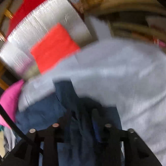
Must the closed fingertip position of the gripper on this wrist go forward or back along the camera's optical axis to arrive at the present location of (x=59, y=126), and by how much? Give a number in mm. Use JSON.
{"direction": "back", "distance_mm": 54}

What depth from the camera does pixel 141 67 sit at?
0.199 m

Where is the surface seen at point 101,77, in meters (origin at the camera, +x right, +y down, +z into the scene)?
(0.061, -0.019, 0.250)

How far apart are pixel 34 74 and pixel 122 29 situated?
111.6 centimetres

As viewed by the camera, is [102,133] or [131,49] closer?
[102,133]

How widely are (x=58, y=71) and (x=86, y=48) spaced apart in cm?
22.8

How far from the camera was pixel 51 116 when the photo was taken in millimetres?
184

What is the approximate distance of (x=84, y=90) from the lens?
26.1 centimetres

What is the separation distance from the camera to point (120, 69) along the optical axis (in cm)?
23.2

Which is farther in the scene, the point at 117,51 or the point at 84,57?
the point at 84,57

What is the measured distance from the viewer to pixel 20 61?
0.648m

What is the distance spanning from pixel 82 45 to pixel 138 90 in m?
0.711

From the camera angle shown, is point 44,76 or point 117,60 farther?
point 44,76

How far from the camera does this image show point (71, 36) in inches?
25.62

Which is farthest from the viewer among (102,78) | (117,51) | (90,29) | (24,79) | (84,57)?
(24,79)

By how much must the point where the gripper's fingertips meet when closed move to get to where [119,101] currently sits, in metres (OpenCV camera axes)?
(0.094, -0.003, 0.053)

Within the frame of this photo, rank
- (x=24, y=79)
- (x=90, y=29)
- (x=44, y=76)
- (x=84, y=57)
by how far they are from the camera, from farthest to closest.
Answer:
1. (x=24, y=79)
2. (x=90, y=29)
3. (x=44, y=76)
4. (x=84, y=57)

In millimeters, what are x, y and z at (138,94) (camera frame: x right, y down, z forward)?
(141, 26, 161)

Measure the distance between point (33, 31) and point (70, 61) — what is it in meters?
0.544

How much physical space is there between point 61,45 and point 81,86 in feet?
1.471

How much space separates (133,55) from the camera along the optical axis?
247 mm

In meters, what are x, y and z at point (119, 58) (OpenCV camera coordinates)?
(0.136, -0.093, 0.266)

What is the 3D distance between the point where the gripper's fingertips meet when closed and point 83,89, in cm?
14.2

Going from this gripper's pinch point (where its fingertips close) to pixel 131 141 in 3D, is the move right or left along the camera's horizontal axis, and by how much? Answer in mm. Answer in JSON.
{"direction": "right", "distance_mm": 50}

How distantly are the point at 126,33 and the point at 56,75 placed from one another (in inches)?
28.67

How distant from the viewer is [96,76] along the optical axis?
262mm

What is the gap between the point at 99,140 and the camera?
0.195 feet
